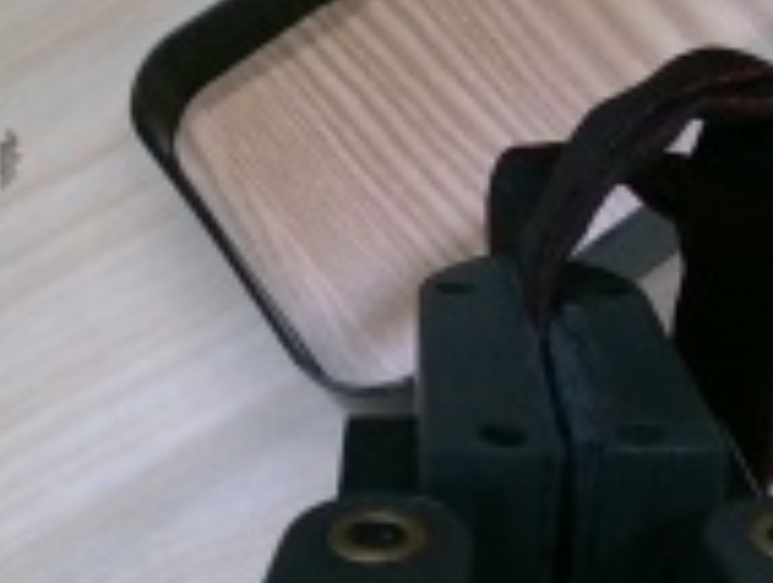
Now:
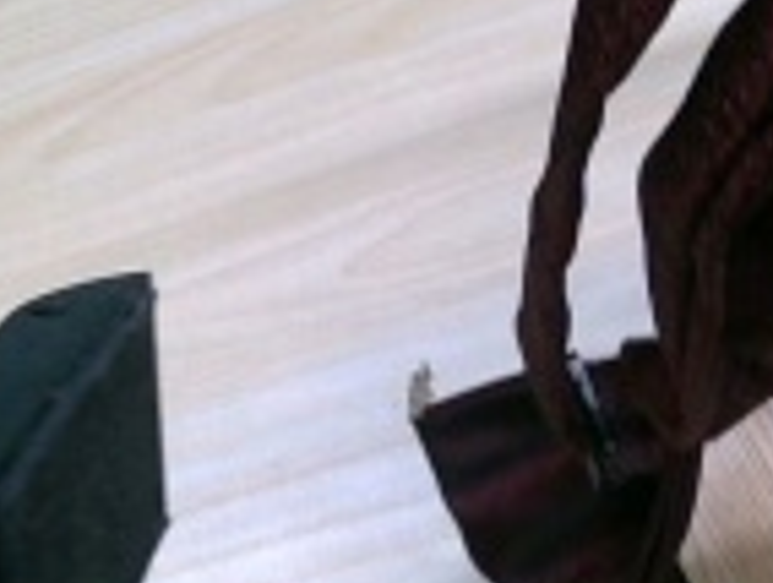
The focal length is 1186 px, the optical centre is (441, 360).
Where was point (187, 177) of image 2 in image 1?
out of view
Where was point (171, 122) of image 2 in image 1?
out of view
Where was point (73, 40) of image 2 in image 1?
out of view
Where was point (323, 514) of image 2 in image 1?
out of view
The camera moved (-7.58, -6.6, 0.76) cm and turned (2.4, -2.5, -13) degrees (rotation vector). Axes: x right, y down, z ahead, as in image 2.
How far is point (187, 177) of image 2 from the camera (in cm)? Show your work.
Same point in image 1: out of view, so can't triangulate
Estimated depth: about 32.4 cm
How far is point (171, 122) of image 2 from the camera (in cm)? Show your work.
Same point in image 1: out of view, so can't triangulate
Estimated depth: about 33.3 cm
